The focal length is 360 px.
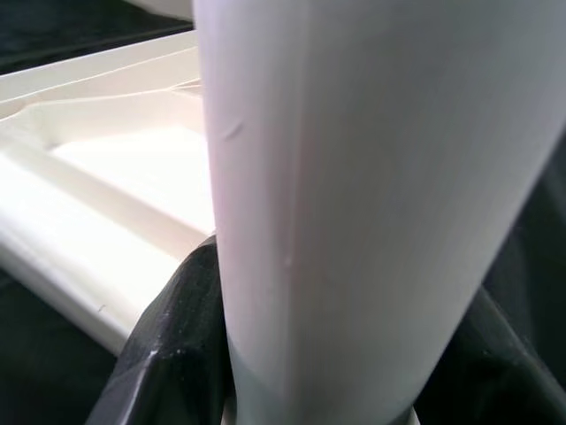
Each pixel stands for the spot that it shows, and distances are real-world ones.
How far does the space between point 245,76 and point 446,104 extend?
0.087 ft

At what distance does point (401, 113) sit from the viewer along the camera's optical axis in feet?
0.148

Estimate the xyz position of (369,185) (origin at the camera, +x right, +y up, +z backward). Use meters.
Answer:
(0.012, 0.003, -0.049)

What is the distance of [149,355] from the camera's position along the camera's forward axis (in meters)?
0.054

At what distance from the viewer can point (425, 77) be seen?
1.67 inches

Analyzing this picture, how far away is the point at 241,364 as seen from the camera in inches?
2.39

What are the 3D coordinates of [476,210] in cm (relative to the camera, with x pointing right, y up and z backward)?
(2.9, 0.0, -5.4)

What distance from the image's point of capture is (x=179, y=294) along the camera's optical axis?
61 mm

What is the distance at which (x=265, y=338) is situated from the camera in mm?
56

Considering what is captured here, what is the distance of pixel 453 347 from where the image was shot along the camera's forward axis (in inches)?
2.23

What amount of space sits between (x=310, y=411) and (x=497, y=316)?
0.034 meters

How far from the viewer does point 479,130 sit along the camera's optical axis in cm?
4.8

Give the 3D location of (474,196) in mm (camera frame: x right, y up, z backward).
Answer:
(28, 2, -53)

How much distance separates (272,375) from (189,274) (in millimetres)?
23

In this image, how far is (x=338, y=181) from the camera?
4.9 centimetres

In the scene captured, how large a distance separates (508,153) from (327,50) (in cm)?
3.0

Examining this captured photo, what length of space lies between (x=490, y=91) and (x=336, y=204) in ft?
0.079
